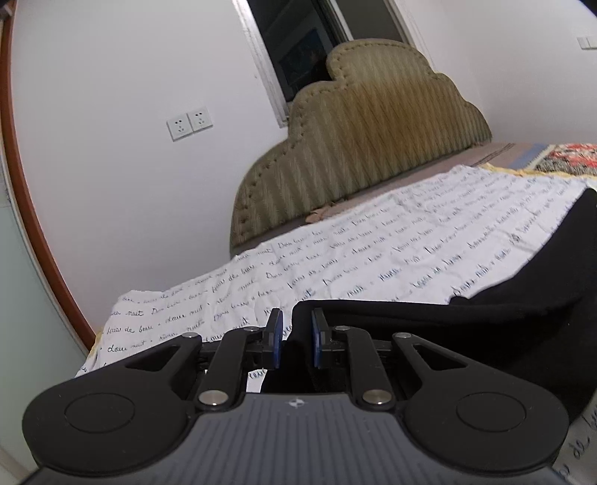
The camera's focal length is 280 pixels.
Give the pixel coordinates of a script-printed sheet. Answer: 336,261
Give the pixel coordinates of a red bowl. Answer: Not visible
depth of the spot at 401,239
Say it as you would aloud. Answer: Fifty-seven centimetres
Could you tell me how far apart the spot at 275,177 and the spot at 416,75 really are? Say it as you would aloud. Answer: One hundred thirteen centimetres
